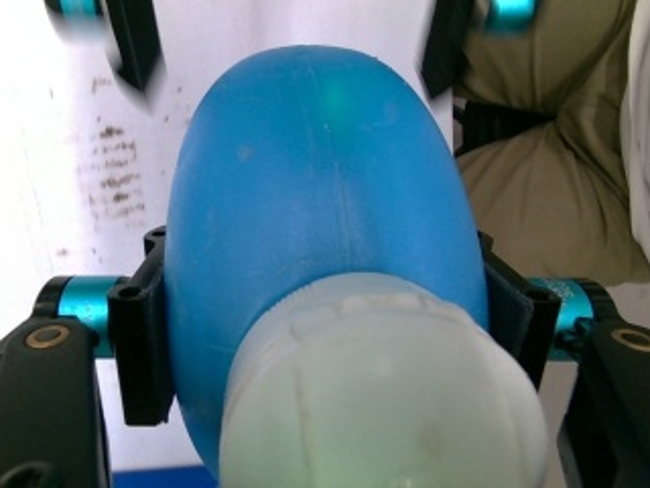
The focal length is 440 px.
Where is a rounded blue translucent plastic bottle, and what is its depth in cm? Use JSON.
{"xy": [319, 194], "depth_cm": 7.8}
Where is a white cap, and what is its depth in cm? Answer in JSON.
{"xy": [380, 397], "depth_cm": 5.1}
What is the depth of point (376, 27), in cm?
29.5
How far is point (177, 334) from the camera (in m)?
0.083
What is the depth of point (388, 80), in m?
0.096
